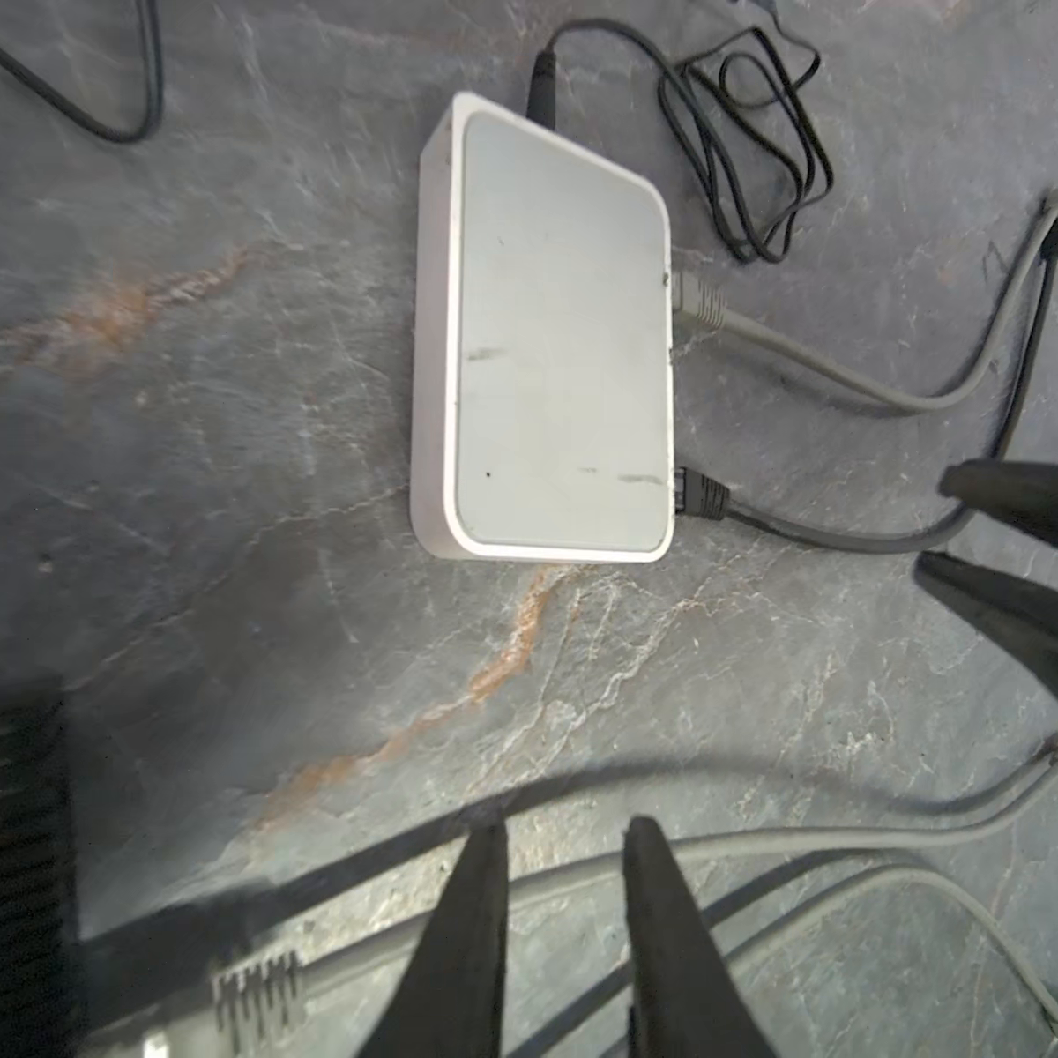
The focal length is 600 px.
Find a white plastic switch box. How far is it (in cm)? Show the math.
Pixel: (546, 244)
Opposite edges: (540, 560), (551, 132)
Span in the image = √((551 − 540)² + (560 − 132)²) = 428 px
Actual span ≈ 10.3 cm
Depth = focal length × actual span / span in the image = 600 × 10.3 / 428 = 14.4 cm
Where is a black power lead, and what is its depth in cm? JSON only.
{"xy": [704, 497], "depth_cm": 18.9}
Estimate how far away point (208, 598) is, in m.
0.124
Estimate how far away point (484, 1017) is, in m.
0.061
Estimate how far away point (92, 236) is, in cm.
11.8
